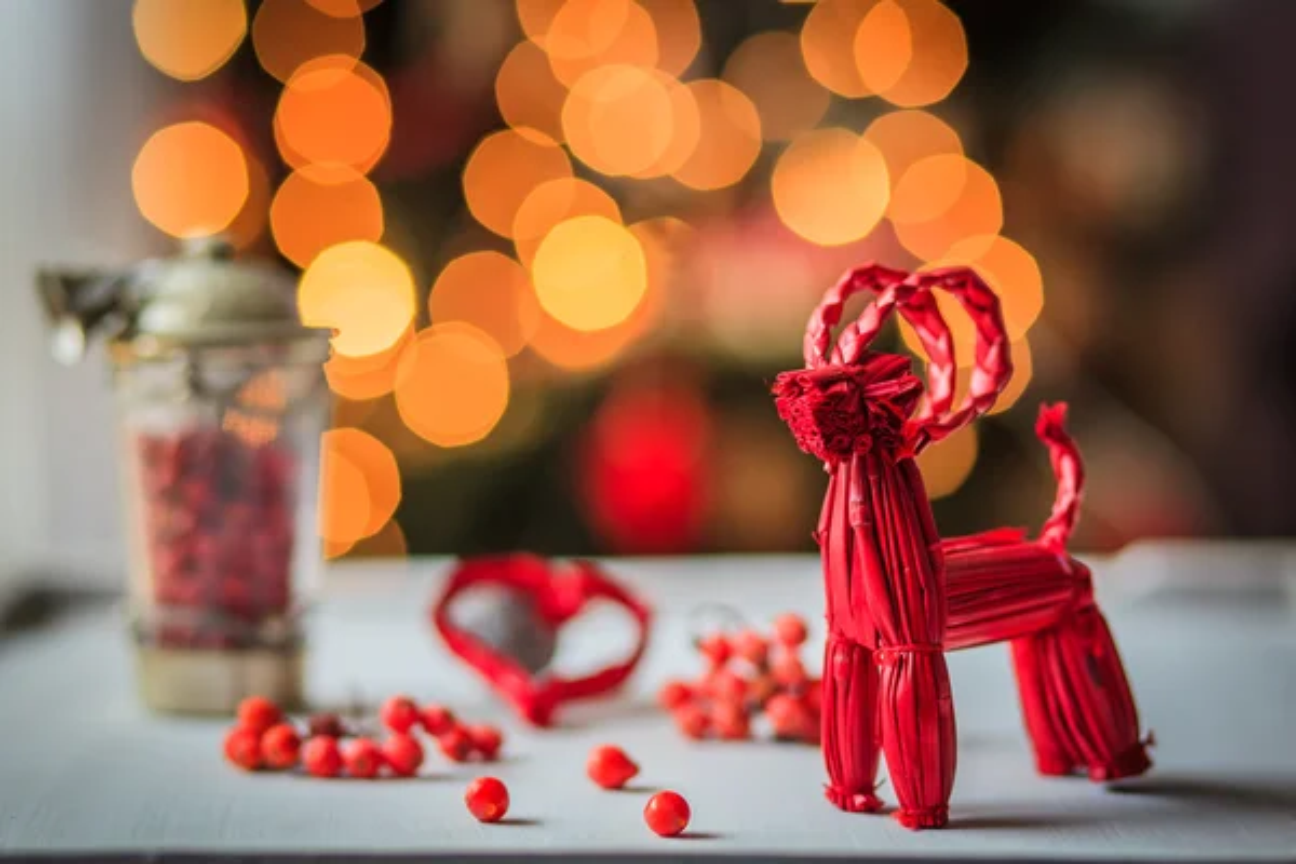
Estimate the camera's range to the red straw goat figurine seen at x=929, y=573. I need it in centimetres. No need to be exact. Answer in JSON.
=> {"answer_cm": 48}
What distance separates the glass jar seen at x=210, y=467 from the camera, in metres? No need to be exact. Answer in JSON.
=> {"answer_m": 0.60}
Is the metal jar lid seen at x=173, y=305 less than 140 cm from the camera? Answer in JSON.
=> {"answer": true}
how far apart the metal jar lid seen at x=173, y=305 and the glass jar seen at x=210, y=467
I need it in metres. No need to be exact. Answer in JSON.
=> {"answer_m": 0.05}
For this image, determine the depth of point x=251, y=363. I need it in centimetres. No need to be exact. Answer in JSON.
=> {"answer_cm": 61}
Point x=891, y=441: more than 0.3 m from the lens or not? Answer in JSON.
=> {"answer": true}
